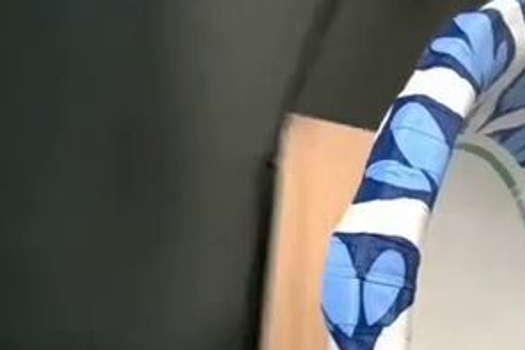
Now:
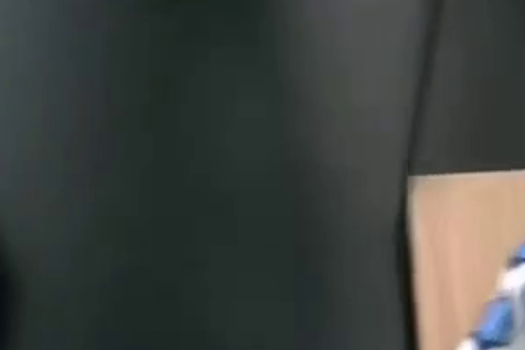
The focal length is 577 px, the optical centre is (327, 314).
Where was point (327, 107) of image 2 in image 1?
[208, 26]
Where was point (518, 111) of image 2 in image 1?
[383, 84]
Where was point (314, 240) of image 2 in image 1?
[173, 152]
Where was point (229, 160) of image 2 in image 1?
[95, 48]
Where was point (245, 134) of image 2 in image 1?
[117, 27]
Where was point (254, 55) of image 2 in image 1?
out of view
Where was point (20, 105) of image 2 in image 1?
out of view
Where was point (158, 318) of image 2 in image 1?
out of view
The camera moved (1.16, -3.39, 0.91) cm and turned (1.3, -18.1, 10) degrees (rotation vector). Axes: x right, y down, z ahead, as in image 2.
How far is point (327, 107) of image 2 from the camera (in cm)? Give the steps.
In image 1: (208, 26)
Lens distortion: small
With the camera's turn undone = (208, 26) rotated by (-1.3, 18.1, -10) degrees = (346, 58)
Shift in y = 58 − 107 = -49 px
Pixels from centre = 58 − 314 = -256 px
Depth = (focal length × move down − pixels from centre × move ahead) ÷ shift = (577 × (-3.39) − (-256) × 0.91) ÷ (-49) = (-1956.03 − (-232.96)) ÷ (-49) = -1723.07 ÷ (-49) = 35.2 cm
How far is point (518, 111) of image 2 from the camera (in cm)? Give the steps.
In image 1: (383, 84)
Lens distortion: small
With the camera's turn undone = (383, 84) rotated by (-1.3, 18.1, -10) degrees = (533, 60)
Shift in y = 60 − 111 = -51 px
Pixels from centre = 60 − 314 = -254 px
Depth = (focal length × move down − pixels from centre × move ahead) ÷ shift = (577 × (-3.39) − (-254) × 0.91) ÷ (-51) = (-1956.03 − (-231.14)) ÷ (-51) = -1724.89 ÷ (-51) = 33.8 cm
